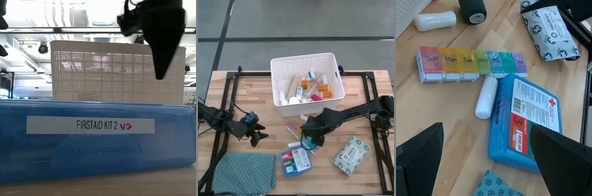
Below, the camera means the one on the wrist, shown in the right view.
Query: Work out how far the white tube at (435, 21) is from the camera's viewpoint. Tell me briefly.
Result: 11.9 inches from the camera.
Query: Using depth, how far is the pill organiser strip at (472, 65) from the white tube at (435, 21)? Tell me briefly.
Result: Around 4.0 inches.
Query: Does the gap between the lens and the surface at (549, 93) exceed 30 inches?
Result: no
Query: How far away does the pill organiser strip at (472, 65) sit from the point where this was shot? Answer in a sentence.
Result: That's 12.2 inches.
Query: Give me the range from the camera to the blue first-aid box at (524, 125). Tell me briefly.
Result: 11.6 inches.
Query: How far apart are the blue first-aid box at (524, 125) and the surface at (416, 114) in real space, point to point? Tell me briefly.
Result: 6.7 inches or so.
